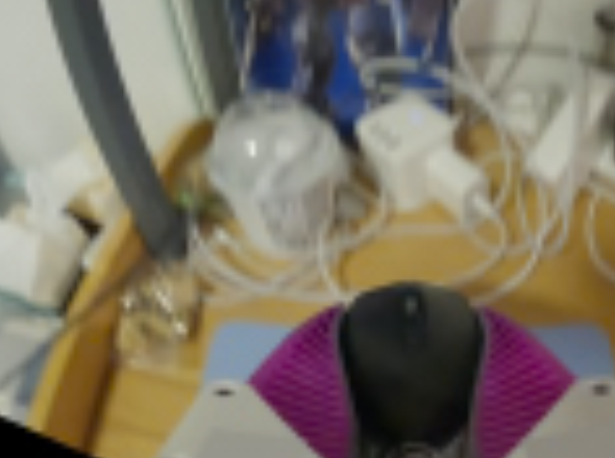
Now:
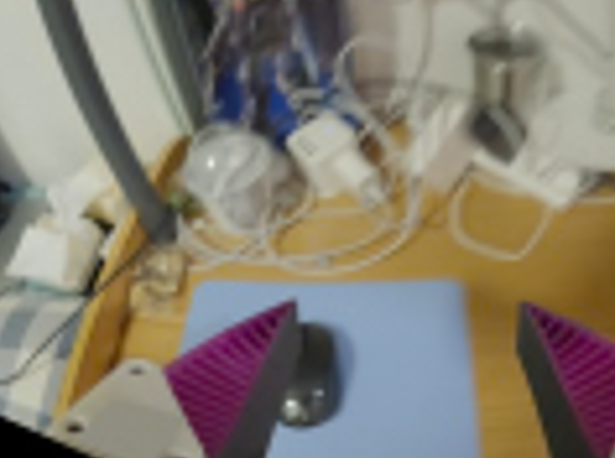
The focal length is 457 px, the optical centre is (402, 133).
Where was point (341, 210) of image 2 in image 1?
[429, 228]
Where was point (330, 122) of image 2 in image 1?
[416, 106]
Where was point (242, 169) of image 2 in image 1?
[298, 161]
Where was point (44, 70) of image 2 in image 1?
[35, 27]
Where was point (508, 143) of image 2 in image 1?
out of view
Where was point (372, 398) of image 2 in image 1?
out of view
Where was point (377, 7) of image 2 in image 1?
out of view
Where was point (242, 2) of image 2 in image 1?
out of view
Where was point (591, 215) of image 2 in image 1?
out of view
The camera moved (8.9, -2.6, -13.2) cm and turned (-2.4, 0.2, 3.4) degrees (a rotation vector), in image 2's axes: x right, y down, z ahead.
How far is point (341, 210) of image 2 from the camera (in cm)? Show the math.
Match in image 1: (429, 228)
Lens distortion: small
With the camera's turn undone = (429, 228) rotated by (2.4, -0.2, -3.4) degrees = (432, 206)
Disparity in x = 432 − 341 = 91 px
Pixels from centre = 432 − 402 = 30 px
Depth = (focal length × move right − pixels from centre × move ahead) / disparity = (457 × 8.9 − 30 × (-13.2)) / 91 = (4067.3 − (-396)) / 91 = 4463.3 / 91 = 49.0 cm
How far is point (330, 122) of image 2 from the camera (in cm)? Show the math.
Match in image 1: (416, 106)
Lens distortion: small
With the camera's turn undone = (416, 106) rotated by (2.4, -0.2, -3.4) degrees = (412, 86)
Disparity in x = 412 − 330 = 82 px
Pixels from centre = 412 − 402 = 10 px
Depth = (focal length × move right − pixels from centre × move ahead) / disparity = (457 × 8.9 − 10 × (-13.2)) / 82 = (4067.3 − (-132)) / 82 = 4199.3 / 82 = 51.2 cm
